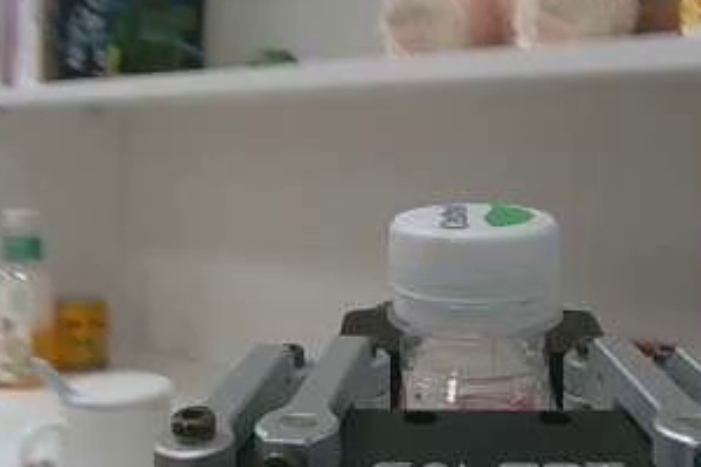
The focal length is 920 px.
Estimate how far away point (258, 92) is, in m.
0.76
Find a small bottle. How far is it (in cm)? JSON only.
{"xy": [19, 283], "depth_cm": 104.8}
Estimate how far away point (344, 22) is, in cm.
100.7
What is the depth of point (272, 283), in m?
1.08
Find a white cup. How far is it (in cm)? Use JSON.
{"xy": [101, 442], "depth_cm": 67.7}
